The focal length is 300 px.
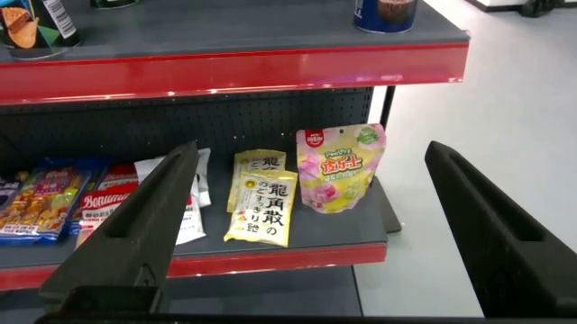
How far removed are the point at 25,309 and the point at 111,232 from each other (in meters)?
1.235

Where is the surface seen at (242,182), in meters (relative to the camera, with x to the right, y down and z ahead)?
(-0.108, 0.045, 0.691)

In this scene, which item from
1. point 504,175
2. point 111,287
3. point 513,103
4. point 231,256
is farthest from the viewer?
point 513,103

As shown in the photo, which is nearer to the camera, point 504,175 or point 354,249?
point 354,249

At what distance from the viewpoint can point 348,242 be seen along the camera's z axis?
1.988 feet

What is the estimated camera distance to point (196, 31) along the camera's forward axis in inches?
13.24

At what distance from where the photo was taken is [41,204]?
65.2cm

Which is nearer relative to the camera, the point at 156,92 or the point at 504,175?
the point at 156,92

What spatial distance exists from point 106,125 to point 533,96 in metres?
2.259

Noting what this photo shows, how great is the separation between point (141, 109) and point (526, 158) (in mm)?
1757

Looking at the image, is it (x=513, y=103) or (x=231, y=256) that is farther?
(x=513, y=103)

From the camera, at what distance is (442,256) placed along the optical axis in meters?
1.136

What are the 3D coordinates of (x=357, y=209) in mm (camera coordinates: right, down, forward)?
(152, 104, 667)

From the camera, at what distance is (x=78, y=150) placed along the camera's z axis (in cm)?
75.5

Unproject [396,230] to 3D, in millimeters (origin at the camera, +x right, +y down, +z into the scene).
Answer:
(427, 271, 1191)

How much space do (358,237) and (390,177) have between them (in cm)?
85.7

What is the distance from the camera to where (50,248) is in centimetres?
60.5

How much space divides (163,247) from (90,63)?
28.0 centimetres

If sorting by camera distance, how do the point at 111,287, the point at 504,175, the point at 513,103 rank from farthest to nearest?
1. the point at 513,103
2. the point at 504,175
3. the point at 111,287

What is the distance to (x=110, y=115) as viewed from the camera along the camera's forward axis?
2.284 feet

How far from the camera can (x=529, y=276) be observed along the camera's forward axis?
7.1 cm

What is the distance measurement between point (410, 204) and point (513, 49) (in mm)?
1777

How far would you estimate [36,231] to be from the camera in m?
0.603
